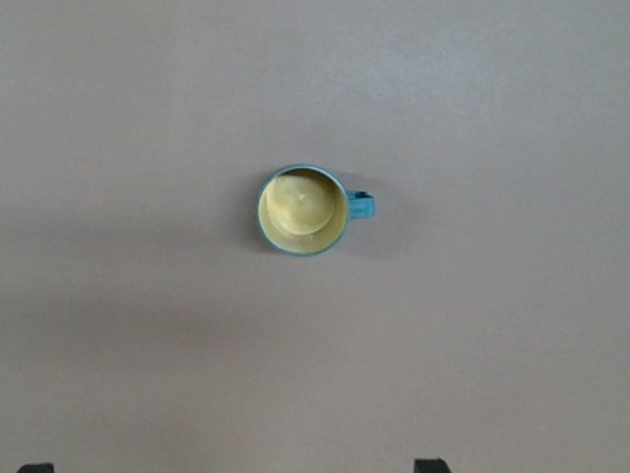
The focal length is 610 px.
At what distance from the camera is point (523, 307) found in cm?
65.3

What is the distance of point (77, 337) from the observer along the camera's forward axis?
0.645 metres

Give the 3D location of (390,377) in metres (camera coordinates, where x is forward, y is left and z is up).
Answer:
(0.661, -0.081, -0.153)

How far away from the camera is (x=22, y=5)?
0.590 meters

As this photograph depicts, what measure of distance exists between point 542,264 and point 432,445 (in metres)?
0.230

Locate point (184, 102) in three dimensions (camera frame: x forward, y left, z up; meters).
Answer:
(0.610, 0.132, 0.135)

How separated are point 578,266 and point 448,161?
0.580 feet

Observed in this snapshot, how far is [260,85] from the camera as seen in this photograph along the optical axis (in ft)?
2.000

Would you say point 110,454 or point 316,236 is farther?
point 110,454

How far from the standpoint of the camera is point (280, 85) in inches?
24.02

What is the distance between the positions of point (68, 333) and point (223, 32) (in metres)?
0.359

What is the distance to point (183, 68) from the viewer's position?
0.605 meters

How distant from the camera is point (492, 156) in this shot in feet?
2.057

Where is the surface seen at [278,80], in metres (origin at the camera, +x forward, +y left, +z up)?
(0.609, 0.037, 0.155)

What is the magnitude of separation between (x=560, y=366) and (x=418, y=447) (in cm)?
17.5

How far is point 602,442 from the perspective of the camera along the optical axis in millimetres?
678

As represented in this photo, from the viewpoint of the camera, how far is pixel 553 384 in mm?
667

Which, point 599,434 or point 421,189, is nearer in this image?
point 421,189

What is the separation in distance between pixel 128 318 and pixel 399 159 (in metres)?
0.332

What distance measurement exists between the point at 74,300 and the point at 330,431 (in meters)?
0.314

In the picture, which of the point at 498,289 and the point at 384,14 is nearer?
the point at 384,14
